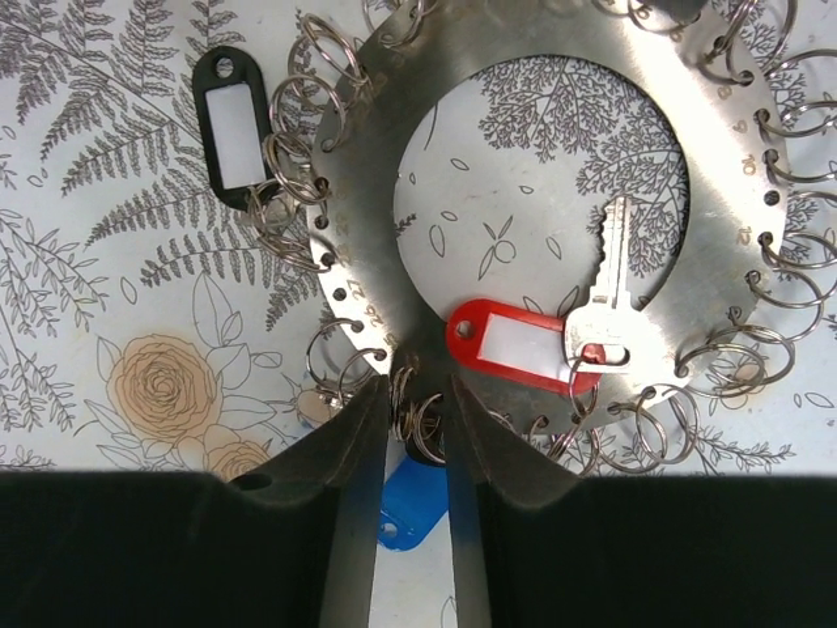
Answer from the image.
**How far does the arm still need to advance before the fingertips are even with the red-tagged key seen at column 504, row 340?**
approx. 1.7 centimeters

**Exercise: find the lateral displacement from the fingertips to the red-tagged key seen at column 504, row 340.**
right: 2.8 centimeters

